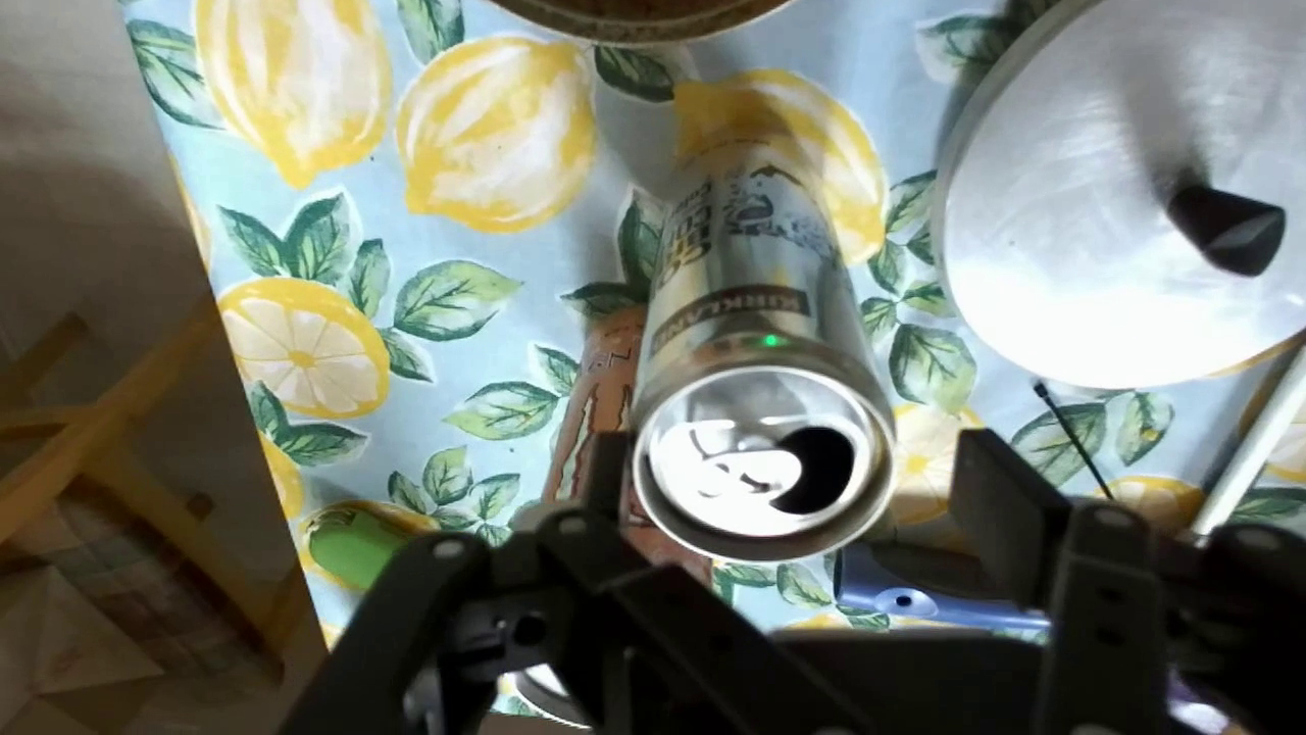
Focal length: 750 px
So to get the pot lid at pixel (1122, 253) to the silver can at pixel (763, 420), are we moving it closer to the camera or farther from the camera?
closer

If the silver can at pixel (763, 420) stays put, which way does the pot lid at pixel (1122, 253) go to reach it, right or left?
left

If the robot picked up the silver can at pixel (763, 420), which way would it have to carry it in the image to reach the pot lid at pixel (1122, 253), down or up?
up

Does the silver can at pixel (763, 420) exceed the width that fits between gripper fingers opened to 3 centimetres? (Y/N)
Y

